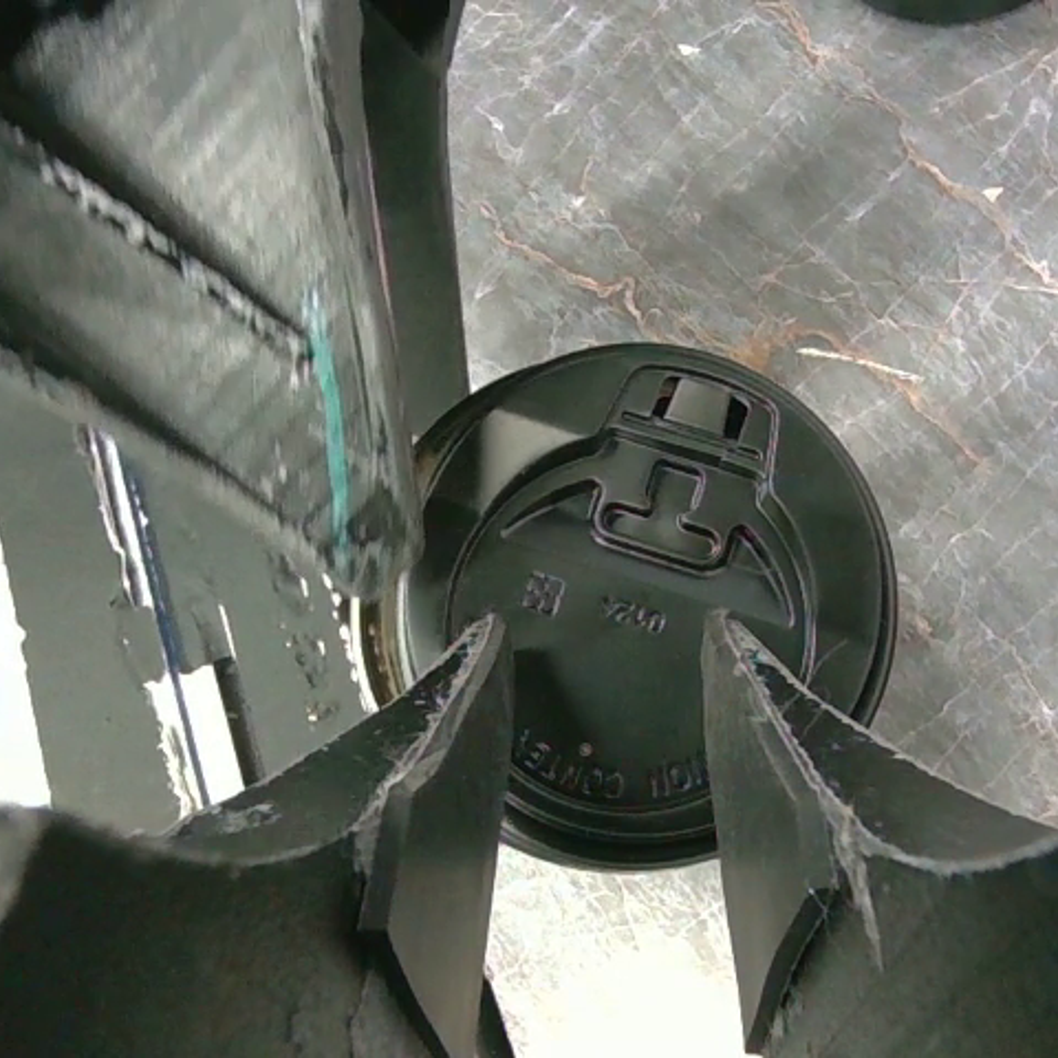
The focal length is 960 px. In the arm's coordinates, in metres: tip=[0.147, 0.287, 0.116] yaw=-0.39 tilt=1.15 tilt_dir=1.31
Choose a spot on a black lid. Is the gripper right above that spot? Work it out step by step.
Black lid: at (644, 494)
Going straight down, the gripper lands at: (616, 643)
Offset right in the image ≈ 0.005 m
Offset up in the image ≈ 0.025 m
Image right, in the arm's axes = (cos(yaw), sin(yaw)) = (cos(-0.39), sin(-0.39)) = (0.925, -0.380)
Image up, in the arm's axes = (-sin(yaw), cos(yaw)) = (0.380, 0.925)
Move = offset right × image right + offset up × image up = 0.005 × (0.925, -0.380) + 0.025 × (0.380, 0.925) = (0.014, 0.021) m
New position = tip + move = (0.147, 0.287) + (0.014, 0.021) = (0.161, 0.308) m
Distance to move = √(0.014² + 0.021²) = 0.025 m
Lined up (within 0.02 m)? 0.025 ≥ 0.02, so no
